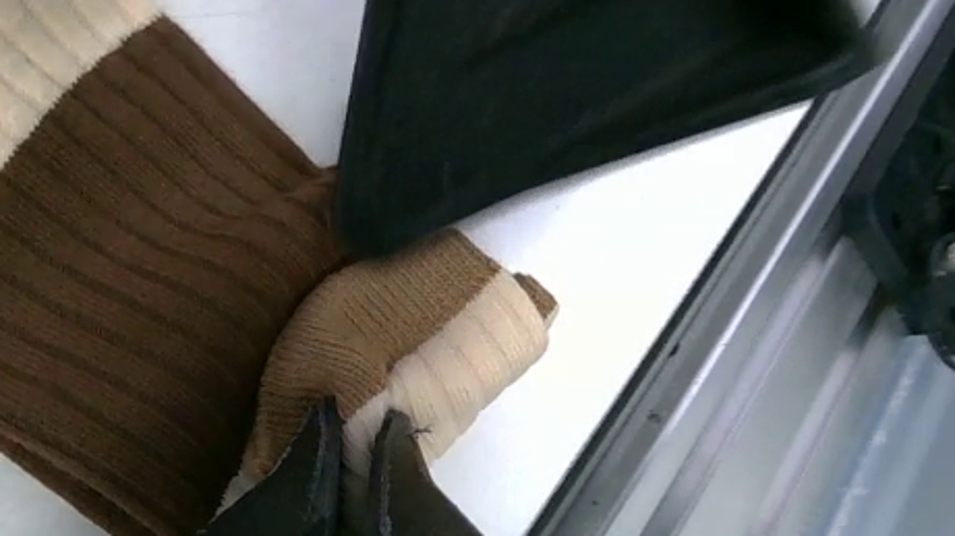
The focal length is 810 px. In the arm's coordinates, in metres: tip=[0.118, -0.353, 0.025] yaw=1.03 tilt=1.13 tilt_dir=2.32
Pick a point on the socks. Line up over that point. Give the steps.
Socks: pixel (94, 274)
Going straight down, the gripper lands at: (327, 431)
Gap right in the image ≈ -0.048 m
Gap up in the image ≈ 0.025 m
Image right, in the arm's axes = (cos(yaw), sin(yaw)) = (cos(1.03), sin(1.03)) = (0.515, 0.857)
Image up, in the arm's axes = (-sin(yaw), cos(yaw)) = (-0.857, 0.515)
Move = gap right × image right + gap up × image up = -0.048 × (0.515, 0.857) + 0.025 × (-0.857, 0.515) = (-0.046, -0.028) m
Target = tip + move = (0.118, -0.353) + (-0.046, -0.028) = (0.072, -0.381) m
Distance to move = √((-0.046)² + (-0.028)²) = 0.054 m
Lined up before moving (within 0.02 m)? 0.054 ≥ 0.02, so no
